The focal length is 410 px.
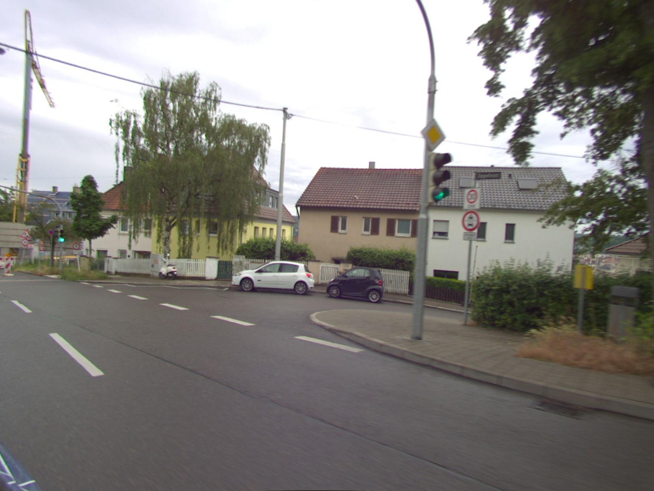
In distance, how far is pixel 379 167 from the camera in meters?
30.0

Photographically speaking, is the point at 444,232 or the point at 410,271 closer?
the point at 410,271

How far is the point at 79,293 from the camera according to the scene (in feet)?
44.3

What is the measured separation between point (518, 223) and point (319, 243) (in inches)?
467

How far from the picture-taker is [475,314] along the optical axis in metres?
11.9

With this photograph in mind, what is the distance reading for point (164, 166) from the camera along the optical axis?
23.6 m

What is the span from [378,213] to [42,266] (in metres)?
24.4

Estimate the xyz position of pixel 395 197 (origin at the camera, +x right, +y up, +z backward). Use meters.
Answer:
(4.31, 2.91, -25.64)

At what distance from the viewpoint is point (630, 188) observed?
11429 millimetres

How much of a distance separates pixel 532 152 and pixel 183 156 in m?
19.9

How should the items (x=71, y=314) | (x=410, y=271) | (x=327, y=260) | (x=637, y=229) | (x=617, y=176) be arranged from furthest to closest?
(x=327, y=260) → (x=410, y=271) → (x=617, y=176) → (x=637, y=229) → (x=71, y=314)

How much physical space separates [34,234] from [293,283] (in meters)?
21.6

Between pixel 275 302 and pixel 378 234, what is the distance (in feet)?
43.3

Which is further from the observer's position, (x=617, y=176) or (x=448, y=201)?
(x=448, y=201)

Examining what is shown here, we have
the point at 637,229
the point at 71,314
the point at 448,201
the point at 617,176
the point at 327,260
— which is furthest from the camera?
the point at 327,260

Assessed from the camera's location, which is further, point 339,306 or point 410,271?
point 410,271

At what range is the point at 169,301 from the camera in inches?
463

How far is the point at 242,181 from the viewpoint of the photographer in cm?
2428

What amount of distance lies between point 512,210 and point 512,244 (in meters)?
1.86

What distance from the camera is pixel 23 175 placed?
39.6 m

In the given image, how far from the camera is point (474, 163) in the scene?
2818cm

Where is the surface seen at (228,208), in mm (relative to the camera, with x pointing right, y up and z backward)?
(-6189, 2232, -25388)

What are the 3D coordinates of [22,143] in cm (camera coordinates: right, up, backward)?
(-3144, 1020, -4134)
